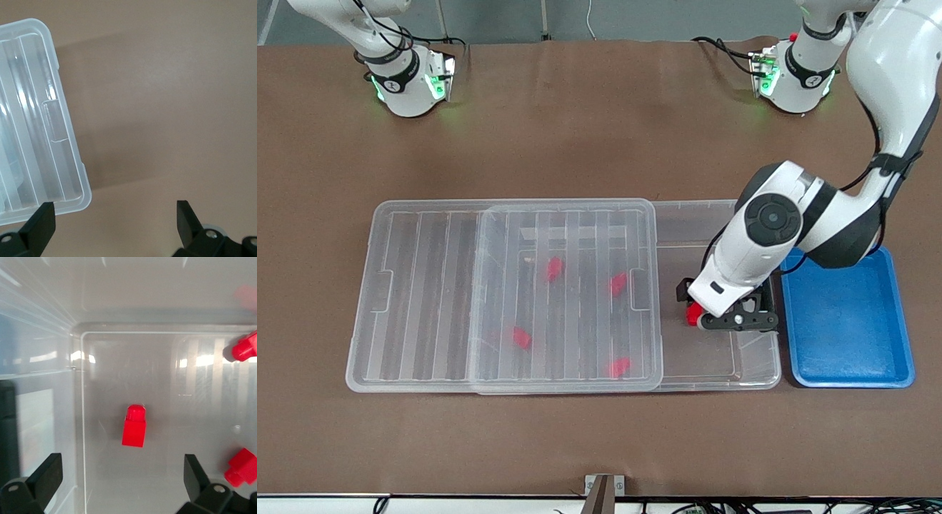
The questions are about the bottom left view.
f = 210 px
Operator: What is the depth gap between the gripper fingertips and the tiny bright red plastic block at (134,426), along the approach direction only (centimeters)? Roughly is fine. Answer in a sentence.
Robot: The forward offset of the tiny bright red plastic block at (134,426) from the gripper's fingertips along the gripper's axis is 13 cm.
